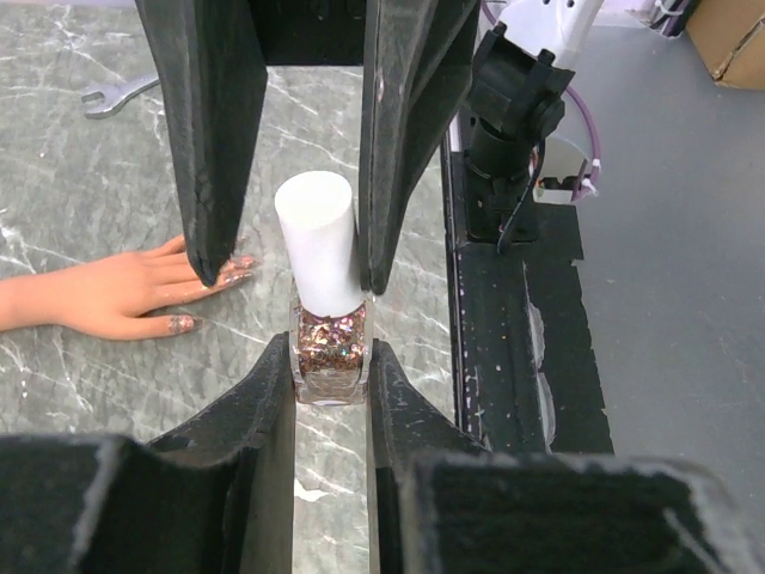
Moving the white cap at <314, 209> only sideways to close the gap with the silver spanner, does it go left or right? left
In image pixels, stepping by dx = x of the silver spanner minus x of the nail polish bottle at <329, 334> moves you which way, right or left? left
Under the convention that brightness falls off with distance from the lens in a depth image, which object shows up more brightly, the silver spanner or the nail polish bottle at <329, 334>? the nail polish bottle
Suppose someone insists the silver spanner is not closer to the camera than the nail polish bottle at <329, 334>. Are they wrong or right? right
